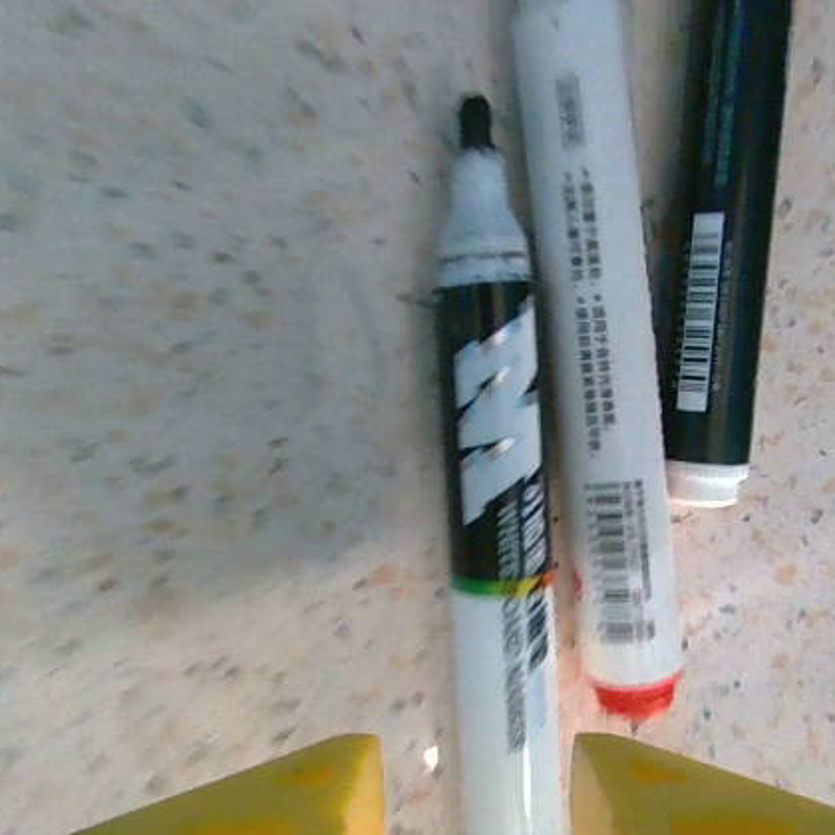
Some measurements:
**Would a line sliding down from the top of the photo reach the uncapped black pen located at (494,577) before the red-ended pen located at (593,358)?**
no

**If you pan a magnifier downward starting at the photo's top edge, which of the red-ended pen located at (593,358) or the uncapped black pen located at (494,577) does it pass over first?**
the red-ended pen

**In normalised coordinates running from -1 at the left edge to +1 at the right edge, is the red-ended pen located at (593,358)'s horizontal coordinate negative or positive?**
positive

